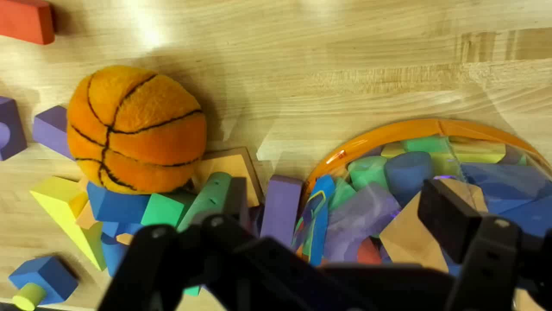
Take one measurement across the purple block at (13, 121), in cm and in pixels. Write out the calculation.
Actual span: about 7.9 cm
Edges: (13, 99), (13, 155)
Span in pixels = 155 - 99 = 56 px
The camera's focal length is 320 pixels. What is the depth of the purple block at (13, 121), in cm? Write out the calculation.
Depth = focal length * actual span / span in pixels = 320 * 7.9 / 56 = 45.1 cm
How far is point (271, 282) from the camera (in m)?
0.081
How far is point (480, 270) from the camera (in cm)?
8.4
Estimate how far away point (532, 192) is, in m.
0.254
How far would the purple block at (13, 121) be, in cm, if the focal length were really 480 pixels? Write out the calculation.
Depth = focal length * actual span / span in pixels = 480 * 7.9 / 56 = 67.7 cm
